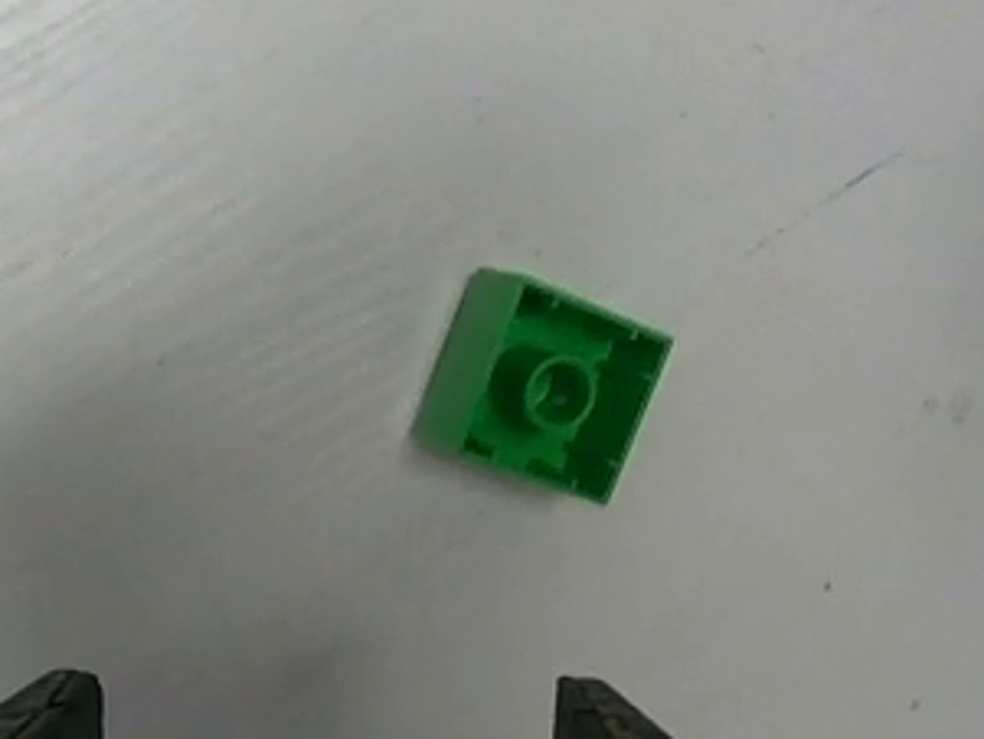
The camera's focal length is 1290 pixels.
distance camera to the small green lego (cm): 22.4
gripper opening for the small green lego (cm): 3.6
